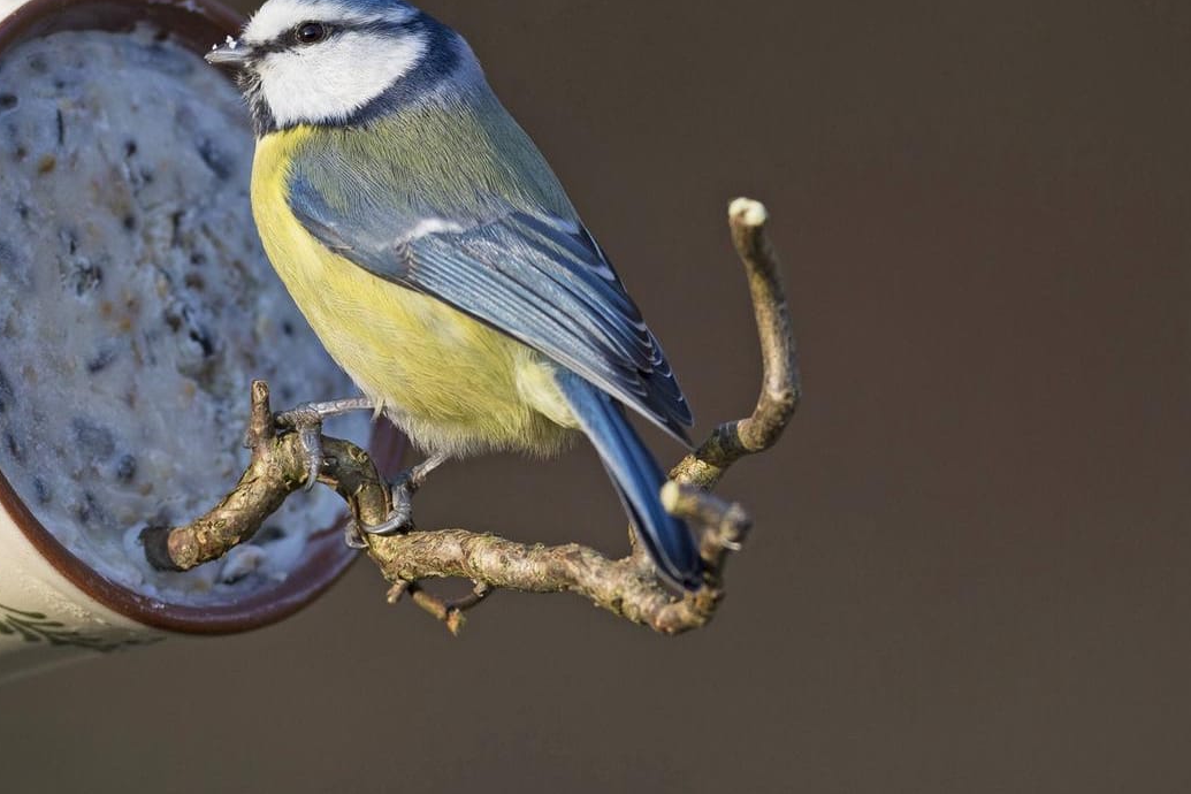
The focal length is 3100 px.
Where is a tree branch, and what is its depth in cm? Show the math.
Position in the image: (505, 552)
Edge pixels: (151, 562), (784, 434)
Size in pixels = √((784 − 151)² + (562 − 434)²) = 646 px
True size ≈ 8.1 cm
Depth = focal length × true size / size in pixels = 3100 × 8.1 / 646 = 38.9 cm
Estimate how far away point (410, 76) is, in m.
0.460
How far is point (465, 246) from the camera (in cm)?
43.8
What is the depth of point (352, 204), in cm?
44.3
